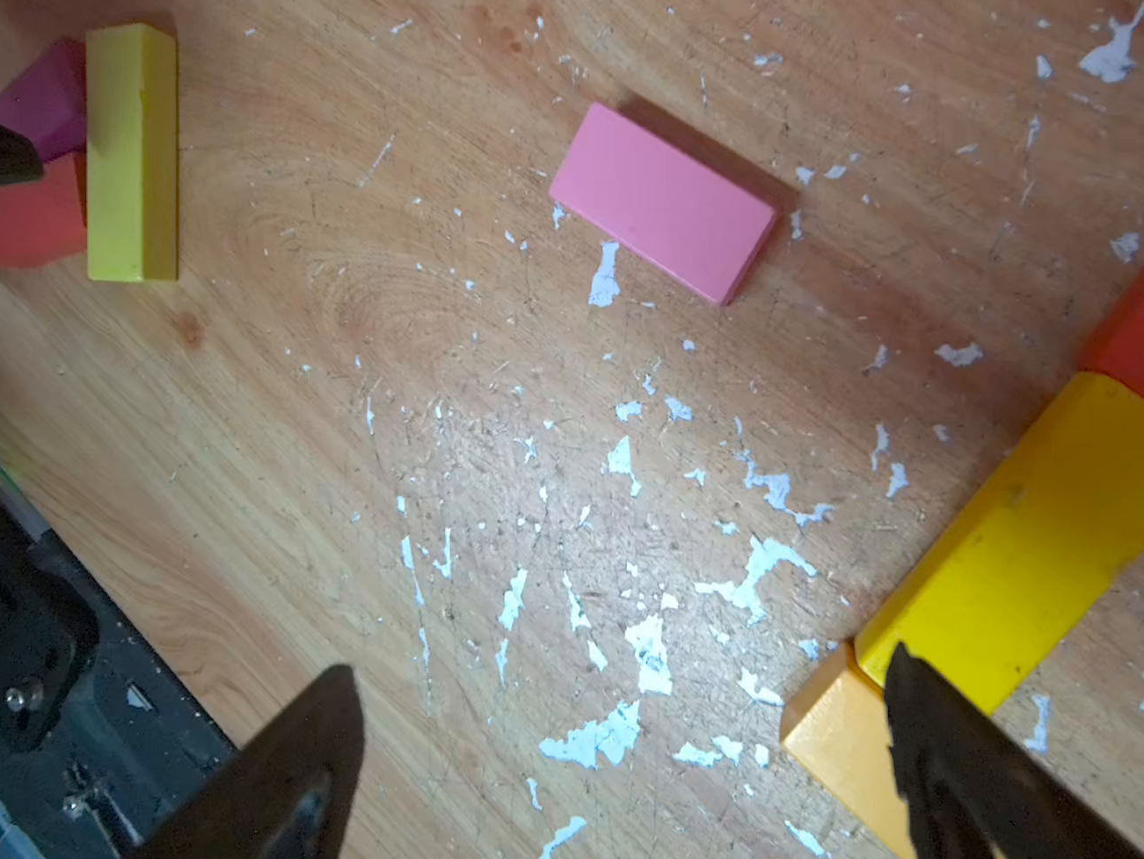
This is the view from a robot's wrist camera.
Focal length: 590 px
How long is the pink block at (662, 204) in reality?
60 mm.
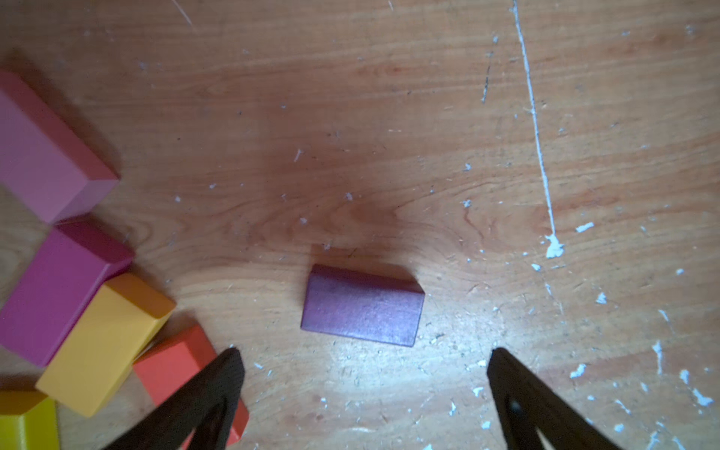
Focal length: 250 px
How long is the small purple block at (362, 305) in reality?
59 mm.
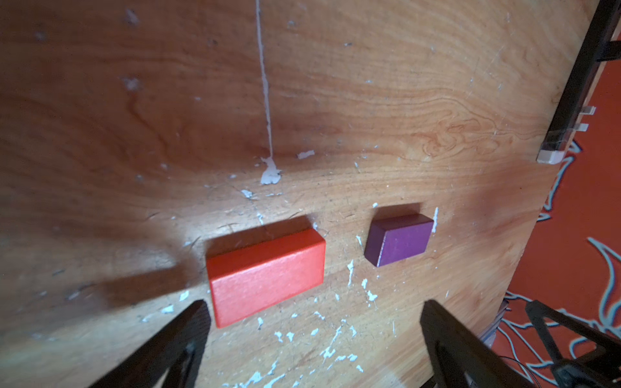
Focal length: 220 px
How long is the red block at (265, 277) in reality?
59 mm.
